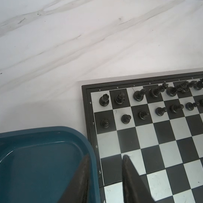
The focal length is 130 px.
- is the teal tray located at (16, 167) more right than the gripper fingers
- no
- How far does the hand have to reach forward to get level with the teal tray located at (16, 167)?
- Approximately 6.7 cm.
